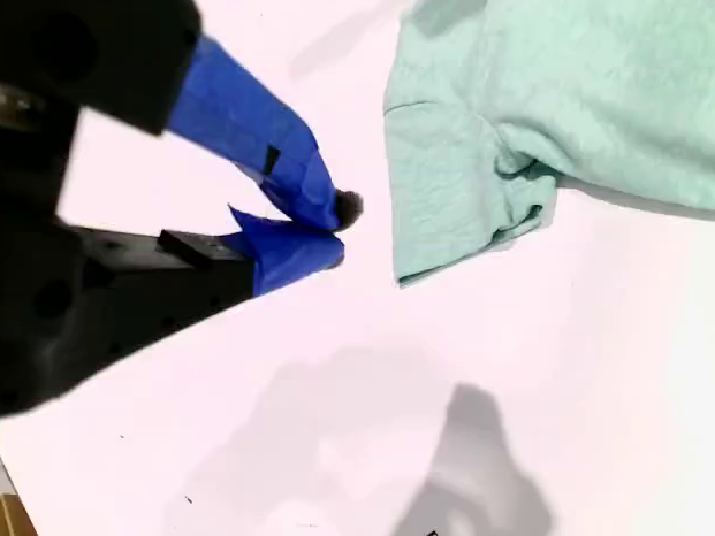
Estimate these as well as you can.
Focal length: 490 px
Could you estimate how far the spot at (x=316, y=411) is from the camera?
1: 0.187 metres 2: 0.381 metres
1
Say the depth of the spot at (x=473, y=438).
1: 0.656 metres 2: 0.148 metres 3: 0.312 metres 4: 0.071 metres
2
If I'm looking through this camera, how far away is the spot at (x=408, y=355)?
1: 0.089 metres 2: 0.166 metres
2
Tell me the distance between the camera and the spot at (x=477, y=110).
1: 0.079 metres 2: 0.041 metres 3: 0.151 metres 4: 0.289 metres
3
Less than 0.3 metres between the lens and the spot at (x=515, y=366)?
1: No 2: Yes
2
